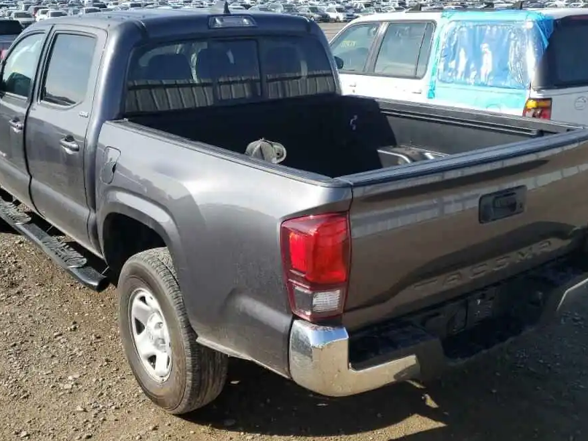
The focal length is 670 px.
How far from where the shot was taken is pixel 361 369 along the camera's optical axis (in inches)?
102

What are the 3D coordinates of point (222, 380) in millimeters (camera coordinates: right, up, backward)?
(-353, -792, -3310)

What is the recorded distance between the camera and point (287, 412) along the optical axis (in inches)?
141

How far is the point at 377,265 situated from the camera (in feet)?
8.56

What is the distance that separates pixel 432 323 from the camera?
9.72 feet

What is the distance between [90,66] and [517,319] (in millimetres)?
2796

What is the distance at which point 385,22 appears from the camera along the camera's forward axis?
8021 mm

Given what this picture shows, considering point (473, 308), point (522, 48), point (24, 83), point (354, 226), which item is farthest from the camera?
point (522, 48)

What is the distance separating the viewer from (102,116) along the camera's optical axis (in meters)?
3.77

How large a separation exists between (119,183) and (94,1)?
228 ft

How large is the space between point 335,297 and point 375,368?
1.10ft

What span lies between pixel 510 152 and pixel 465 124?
116 cm

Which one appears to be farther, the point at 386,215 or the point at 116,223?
the point at 116,223

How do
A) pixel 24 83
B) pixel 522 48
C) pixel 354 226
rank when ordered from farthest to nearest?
pixel 522 48
pixel 24 83
pixel 354 226

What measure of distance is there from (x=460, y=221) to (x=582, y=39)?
4.36 meters

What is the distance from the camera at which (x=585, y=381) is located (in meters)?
3.88

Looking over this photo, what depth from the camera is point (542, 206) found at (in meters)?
3.16

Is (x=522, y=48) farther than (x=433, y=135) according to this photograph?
Yes

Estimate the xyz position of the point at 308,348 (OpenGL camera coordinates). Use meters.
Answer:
(0.05, -0.48, -2.51)

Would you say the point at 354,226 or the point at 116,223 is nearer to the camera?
the point at 354,226

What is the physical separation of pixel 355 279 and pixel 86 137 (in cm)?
205

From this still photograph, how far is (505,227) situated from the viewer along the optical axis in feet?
9.93

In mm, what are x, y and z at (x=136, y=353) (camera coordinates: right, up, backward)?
(-861, -727, -3631)
